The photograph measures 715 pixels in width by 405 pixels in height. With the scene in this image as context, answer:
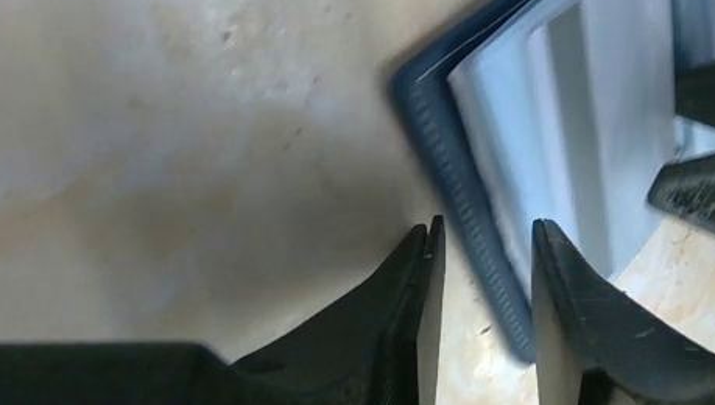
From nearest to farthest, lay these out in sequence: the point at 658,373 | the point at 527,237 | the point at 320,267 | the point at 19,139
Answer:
the point at 658,373 → the point at 19,139 → the point at 320,267 → the point at 527,237

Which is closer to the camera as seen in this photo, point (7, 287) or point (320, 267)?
point (7, 287)

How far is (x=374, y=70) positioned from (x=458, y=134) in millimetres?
24

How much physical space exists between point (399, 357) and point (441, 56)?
0.222 ft

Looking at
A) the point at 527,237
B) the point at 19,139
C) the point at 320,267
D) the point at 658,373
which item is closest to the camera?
the point at 658,373

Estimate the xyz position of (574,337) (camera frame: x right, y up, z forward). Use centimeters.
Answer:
(2.7, -1.7, 8.2)

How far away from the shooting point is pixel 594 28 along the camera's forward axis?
14.7 cm

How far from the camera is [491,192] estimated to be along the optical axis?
0.15m

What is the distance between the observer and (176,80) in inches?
4.38

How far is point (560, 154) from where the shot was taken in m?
0.16

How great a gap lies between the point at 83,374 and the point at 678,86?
0.18m

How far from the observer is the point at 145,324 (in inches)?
4.91

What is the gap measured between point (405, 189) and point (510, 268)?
3.9 cm

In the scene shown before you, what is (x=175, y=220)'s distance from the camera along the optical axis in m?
0.12

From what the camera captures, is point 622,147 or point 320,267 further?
point 622,147

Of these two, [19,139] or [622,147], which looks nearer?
[19,139]

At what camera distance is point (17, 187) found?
105 mm

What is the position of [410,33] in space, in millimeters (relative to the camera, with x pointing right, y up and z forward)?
(11, 33, 132)

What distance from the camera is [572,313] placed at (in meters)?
0.09

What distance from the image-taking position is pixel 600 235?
0.18m

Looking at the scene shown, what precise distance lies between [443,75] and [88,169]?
65 millimetres

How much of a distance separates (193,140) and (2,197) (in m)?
0.03

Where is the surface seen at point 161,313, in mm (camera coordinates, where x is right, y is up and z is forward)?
(-33, -19, 126)
